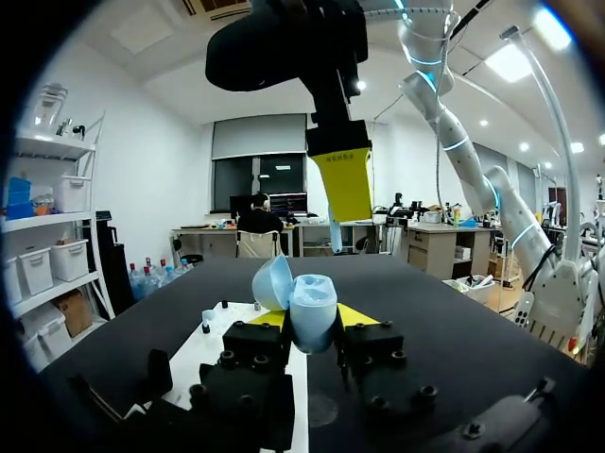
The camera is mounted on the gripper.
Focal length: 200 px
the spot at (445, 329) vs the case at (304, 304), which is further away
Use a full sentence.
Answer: Of the two, the spot at (445, 329) and the case at (304, 304), the farther is the spot at (445, 329).
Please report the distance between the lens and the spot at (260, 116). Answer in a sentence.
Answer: The distance between the camera and the spot at (260, 116) comes out to 2.806 m.
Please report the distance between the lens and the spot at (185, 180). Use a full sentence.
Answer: Measured from the camera, the spot at (185, 180) is 2.497 m away.
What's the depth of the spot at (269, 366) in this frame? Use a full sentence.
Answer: Measured from the camera, the spot at (269, 366) is 0.062 m away.
